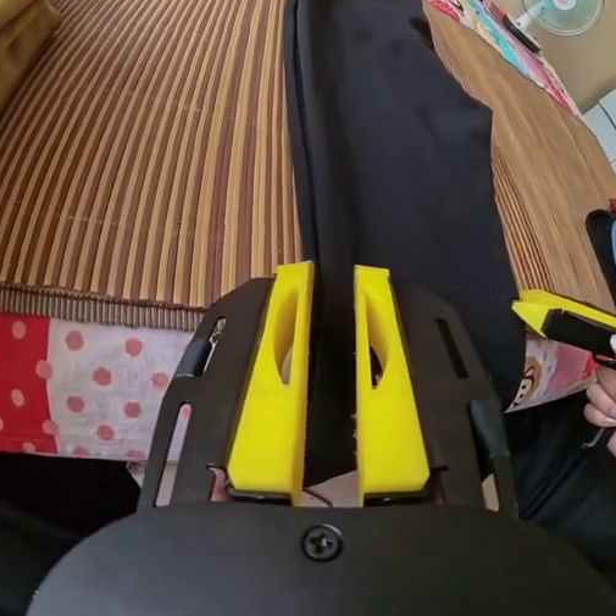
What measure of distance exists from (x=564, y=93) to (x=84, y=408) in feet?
6.003

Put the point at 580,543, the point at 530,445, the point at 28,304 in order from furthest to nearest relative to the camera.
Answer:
the point at 530,445 → the point at 580,543 → the point at 28,304

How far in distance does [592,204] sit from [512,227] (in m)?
0.568

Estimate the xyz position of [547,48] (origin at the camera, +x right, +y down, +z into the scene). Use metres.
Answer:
(1.386, -1.500, 1.328)

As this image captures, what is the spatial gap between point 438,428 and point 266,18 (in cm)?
45.5

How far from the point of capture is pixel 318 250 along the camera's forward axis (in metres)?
0.229

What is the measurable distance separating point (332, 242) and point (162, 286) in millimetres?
114

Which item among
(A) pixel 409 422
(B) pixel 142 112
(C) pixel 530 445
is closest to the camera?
(A) pixel 409 422

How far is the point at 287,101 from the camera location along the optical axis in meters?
0.284

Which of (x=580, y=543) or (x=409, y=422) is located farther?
(x=580, y=543)

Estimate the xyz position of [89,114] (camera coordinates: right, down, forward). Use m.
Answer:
(-0.166, -0.138, 0.202)

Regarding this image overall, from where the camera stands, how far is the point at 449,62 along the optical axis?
53.9 centimetres

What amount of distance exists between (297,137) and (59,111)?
0.192 m

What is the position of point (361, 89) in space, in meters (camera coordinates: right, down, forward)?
(0.054, -0.231, 0.317)

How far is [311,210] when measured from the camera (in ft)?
0.795

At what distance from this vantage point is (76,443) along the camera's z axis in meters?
0.180

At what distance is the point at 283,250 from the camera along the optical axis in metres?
0.241

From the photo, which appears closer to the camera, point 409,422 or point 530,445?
point 409,422

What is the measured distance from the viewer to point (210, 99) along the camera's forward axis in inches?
9.92

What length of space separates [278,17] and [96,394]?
445mm

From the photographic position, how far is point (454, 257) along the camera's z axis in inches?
10.98

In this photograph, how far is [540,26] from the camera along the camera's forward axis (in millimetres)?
1043
